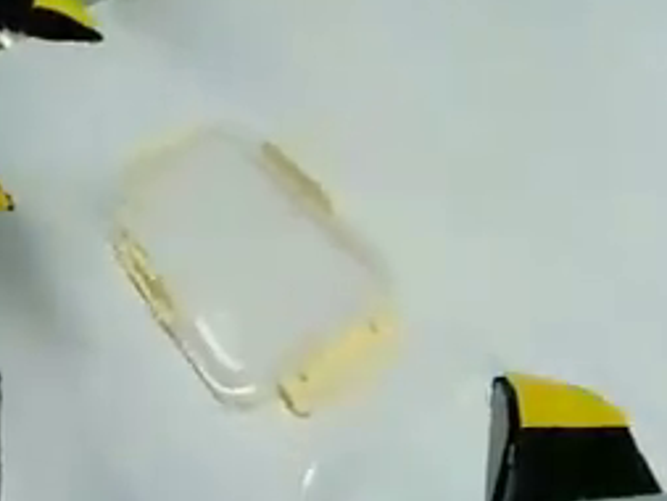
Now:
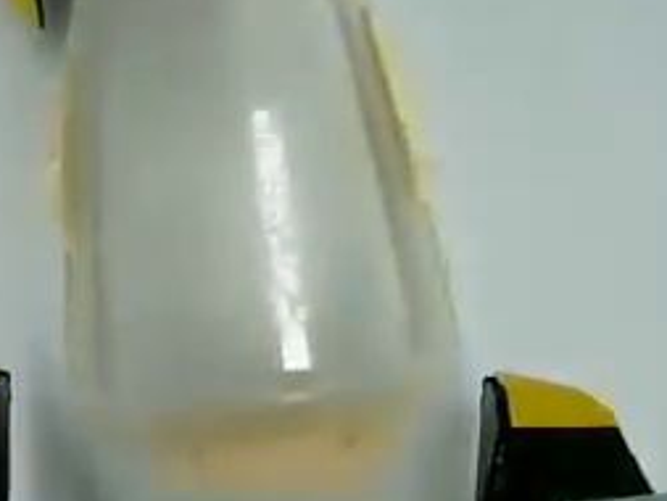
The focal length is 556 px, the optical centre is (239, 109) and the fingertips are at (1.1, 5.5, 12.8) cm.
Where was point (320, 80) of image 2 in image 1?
[262, 200]
